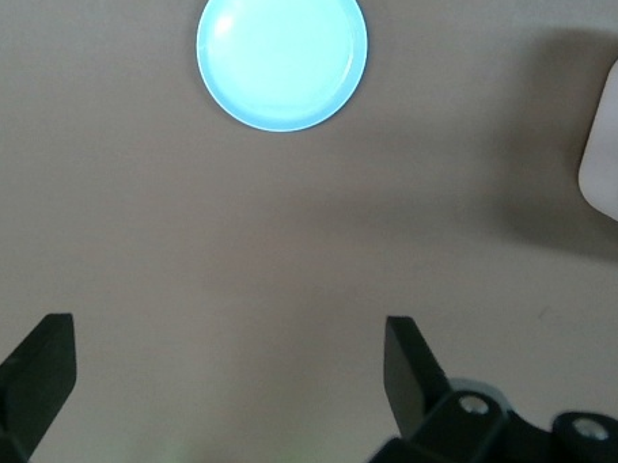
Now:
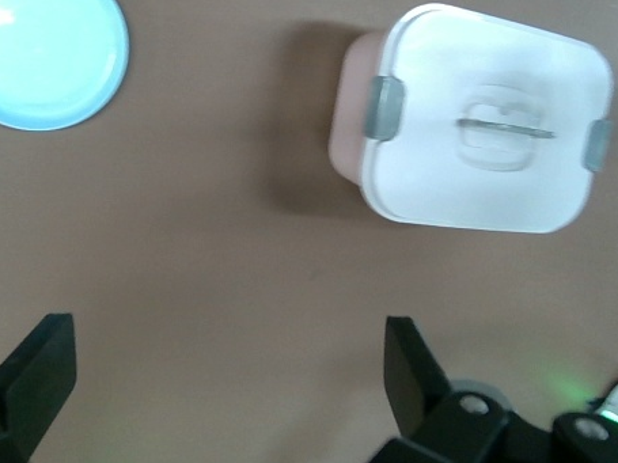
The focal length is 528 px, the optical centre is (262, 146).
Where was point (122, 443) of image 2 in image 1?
[320, 447]
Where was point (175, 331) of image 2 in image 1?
[384, 347]
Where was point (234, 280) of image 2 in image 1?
[451, 304]
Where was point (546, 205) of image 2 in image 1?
out of view
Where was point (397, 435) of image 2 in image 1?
on the gripper
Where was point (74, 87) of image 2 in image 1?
[311, 91]
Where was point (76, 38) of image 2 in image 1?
[318, 43]
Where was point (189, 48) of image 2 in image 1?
[429, 55]
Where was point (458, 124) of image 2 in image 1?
out of view
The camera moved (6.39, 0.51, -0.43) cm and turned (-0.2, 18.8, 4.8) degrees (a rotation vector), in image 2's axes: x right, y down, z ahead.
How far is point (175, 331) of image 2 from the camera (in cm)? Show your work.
In image 1: (384, 347)
Lens distortion: small
Without the rotation = (384, 347) rotated by (0.2, -18.8, -4.8) degrees = (224, 336)
Parallax in x = 224 − 175 = 49 px
Pixels from centre = 224 − 262 = -38 px
Depth = (focal length × move right − pixels from centre × move ahead) / parallax = (528 × 6.39 − (-38) × (-0.43)) / 49 = (3373.92 − 16.34) / 49 = 3357.58 / 49 = 68.5 cm
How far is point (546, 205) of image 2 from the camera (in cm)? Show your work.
In image 1: out of view, so can't triangulate
Estimated depth ≈ 64.7 cm
